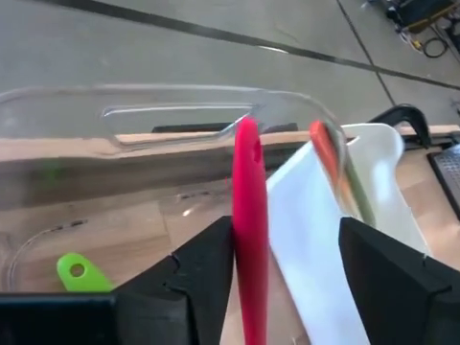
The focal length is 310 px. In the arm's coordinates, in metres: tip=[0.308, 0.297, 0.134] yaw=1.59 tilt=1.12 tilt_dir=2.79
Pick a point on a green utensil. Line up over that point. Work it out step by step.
Green utensil: at (77, 271)
Going straight down, the gripper lands at: (164, 302)
Error right in the picture ≈ -0.051 m
Error up in the picture ≈ 0.006 m
Picture right, in the arm's axes = (cos(yaw), sin(yaw)) = (cos(1.59), sin(1.59)) = (-0.019, 1.000)
Picture up, in the arm's axes = (-sin(yaw), cos(yaw)) = (-1.000, -0.019)
Move = error right × picture right + error up × picture up = -0.051 × (-0.019, 1.000) + 0.006 × (-1.000, -0.019) = (-0.005, -0.051) m
New position = tip + move = (0.308, 0.297) + (-0.005, -0.051) = (0.303, 0.246) m
Length of the move = √((-0.005)² + (-0.051)²) = 0.051 m
Lined up before the move (within 0.02 m)? 0.051 ≥ 0.02, so no
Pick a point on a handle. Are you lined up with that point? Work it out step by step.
Handle: at (249, 211)
Going straight down, the gripper lands at: (164, 302)
Error right in the picture ≈ -0.021 m (measured parallel to the ground, though from here the point appears right of the landing spot)
Error up in the picture ≈ -0.003 m
Picture right, in the arm's axes = (cos(yaw), sin(yaw)) = (cos(1.59), sin(1.59)) = (-0.019, 1.000)
Picture up, in the arm's axes = (-sin(yaw), cos(yaw)) = (-1.000, -0.019)
Move = error right × picture right + error up × picture up = -0.021 × (-0.019, 1.000) + (-0.003) × (-1.000, -0.019) = (0.003, -0.021) m
New position = tip + move = (0.308, 0.297) + (0.003, -0.021) = (0.311, 0.276) m
Length of the move = √(0.003² + (-0.021)²) = 0.021 m
Lined up (within 0.02 m)? 0.021 ≥ 0.02, so no
